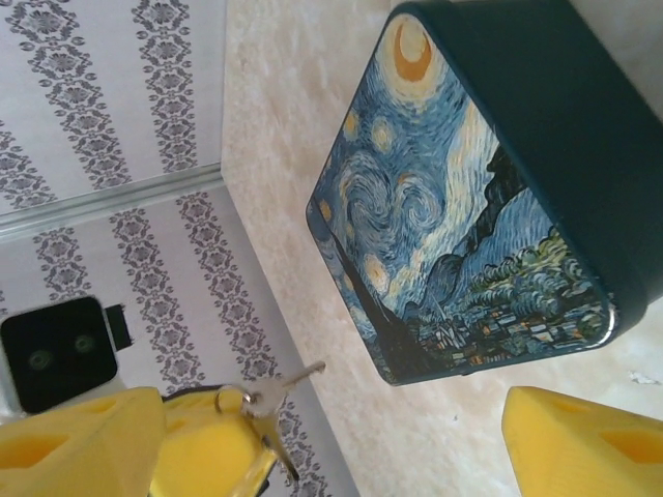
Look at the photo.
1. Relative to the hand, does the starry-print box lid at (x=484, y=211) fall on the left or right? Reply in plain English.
To grasp the starry-print box lid at (x=484, y=211), the jaws have to slide right.
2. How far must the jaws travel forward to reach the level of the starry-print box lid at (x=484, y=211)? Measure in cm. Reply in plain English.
The approach-axis offset between the TCP and the starry-print box lid at (x=484, y=211) is 6.0 centimeters.
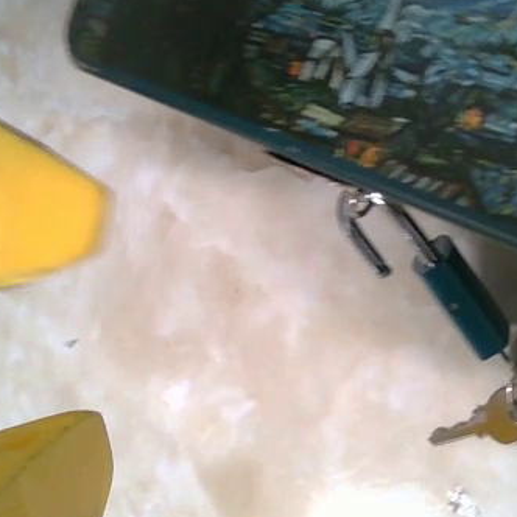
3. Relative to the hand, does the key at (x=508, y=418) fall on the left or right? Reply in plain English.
To grasp the key at (x=508, y=418), the jaws have to slide right.
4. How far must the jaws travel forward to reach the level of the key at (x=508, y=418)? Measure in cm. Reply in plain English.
The approach-axis offset between the TCP and the key at (x=508, y=418) is 4.3 centimeters.
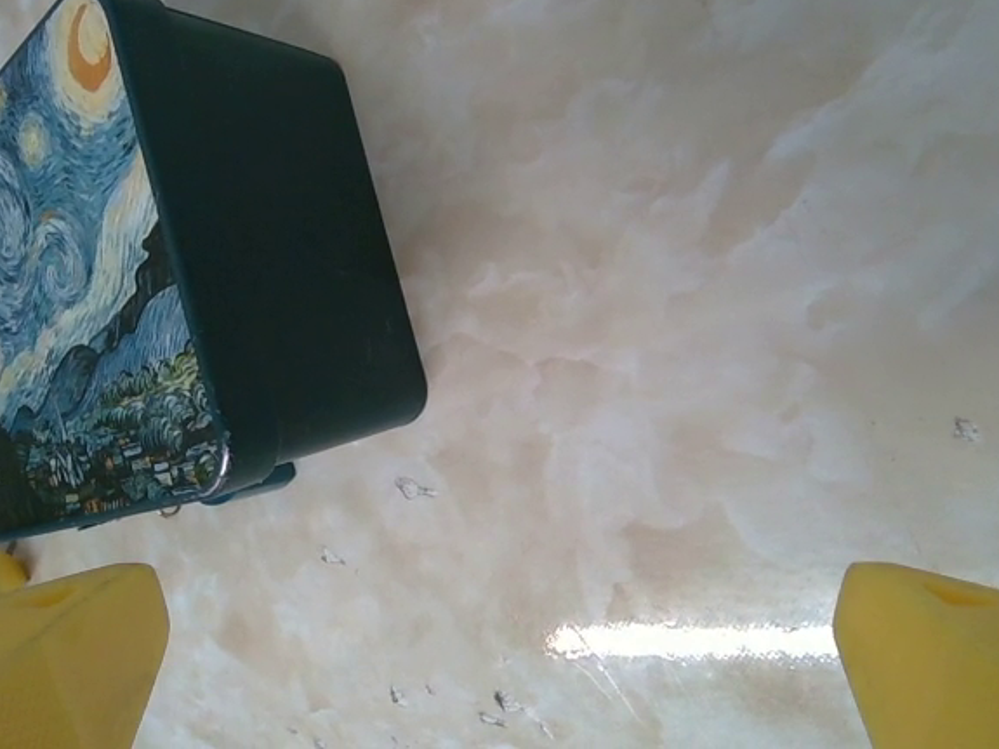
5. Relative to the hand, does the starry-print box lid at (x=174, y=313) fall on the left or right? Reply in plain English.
To grasp the starry-print box lid at (x=174, y=313), the jaws have to slide left.
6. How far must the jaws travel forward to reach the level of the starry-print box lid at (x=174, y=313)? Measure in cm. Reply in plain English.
The approach-axis offset between the TCP and the starry-print box lid at (x=174, y=313) is 7.5 centimeters.
